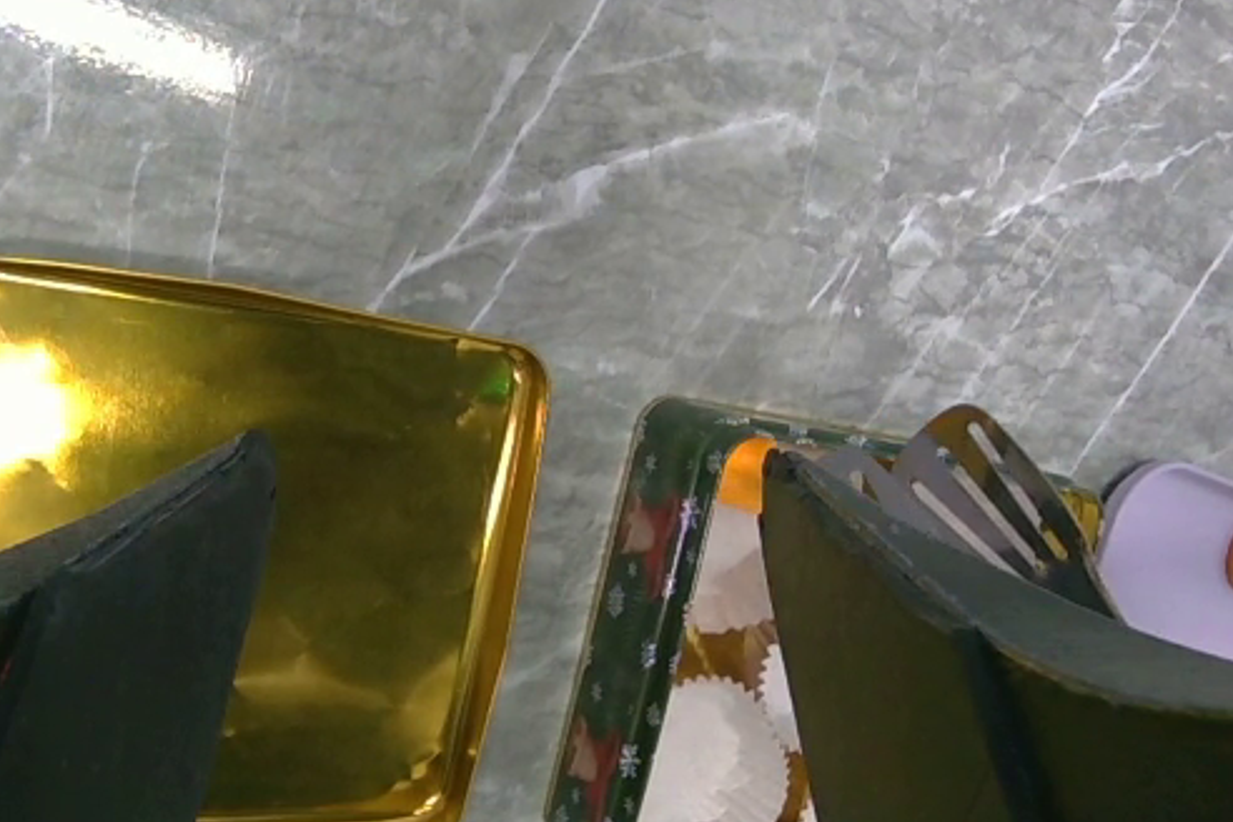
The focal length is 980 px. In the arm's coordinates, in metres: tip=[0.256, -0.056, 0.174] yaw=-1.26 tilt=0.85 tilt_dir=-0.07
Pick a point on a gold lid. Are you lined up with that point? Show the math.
Gold lid: at (352, 570)
Going straight down, the gripper lands at: (329, 350)
Error right in the picture ≈ 0.007 m
Error up in the picture ≈ -0.070 m
Picture right, in the arm's axes = (cos(yaw), sin(yaw)) = (cos(-1.26), sin(-1.26)) = (0.306, -0.952)
Picture up, in the arm's axes = (-sin(yaw), cos(yaw)) = (0.952, 0.306)
Move = error right · picture right + error up · picture up = 0.007 · (0.306, -0.952) + (-0.070) · (0.952, 0.306) = (-0.064, -0.028) m
Goal = tip + move = (0.256, -0.056) + (-0.064, -0.028) = (0.192, -0.084) m
Distance to move = √((-0.064)² + (-0.028)²) = 0.070 m
Lined up (within 0.02 m)? 0.070 ≥ 0.02, so no
